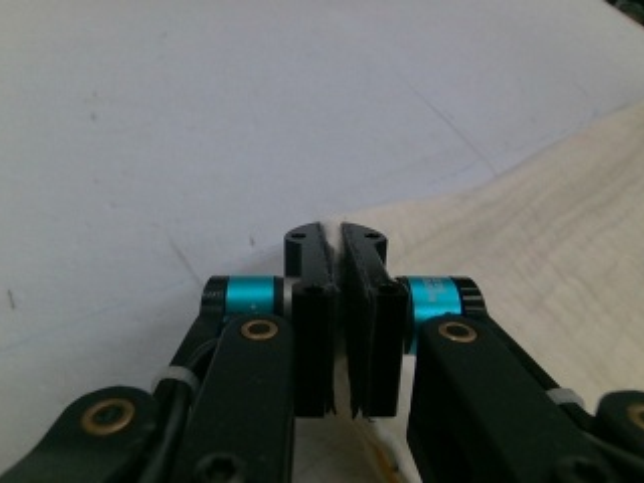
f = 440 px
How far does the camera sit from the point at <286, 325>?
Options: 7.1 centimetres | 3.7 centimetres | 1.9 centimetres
7.1 centimetres
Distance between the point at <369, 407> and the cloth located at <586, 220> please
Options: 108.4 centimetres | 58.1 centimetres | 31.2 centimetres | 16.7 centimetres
16.7 centimetres
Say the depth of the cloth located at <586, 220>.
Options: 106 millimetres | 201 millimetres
201 millimetres
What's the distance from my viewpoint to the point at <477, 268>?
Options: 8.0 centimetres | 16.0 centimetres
16.0 centimetres
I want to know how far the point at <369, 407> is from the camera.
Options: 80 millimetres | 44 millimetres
80 millimetres
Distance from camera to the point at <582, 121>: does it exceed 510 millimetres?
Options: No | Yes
No
